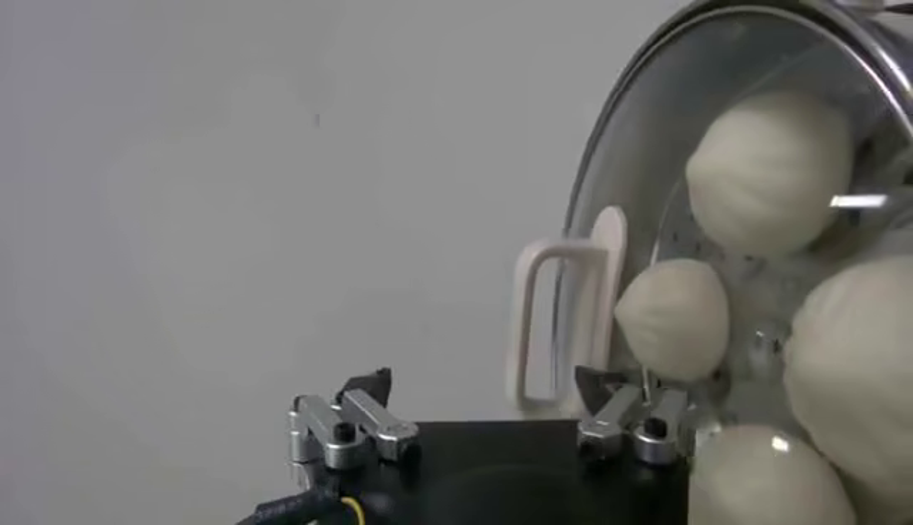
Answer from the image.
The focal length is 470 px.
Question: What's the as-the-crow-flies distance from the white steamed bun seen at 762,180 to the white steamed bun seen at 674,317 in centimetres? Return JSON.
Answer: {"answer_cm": 9.6}

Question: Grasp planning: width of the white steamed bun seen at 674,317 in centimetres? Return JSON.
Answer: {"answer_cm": 6.2}

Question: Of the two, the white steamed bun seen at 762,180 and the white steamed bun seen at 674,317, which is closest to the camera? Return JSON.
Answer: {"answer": "white steamed bun seen at 762,180"}

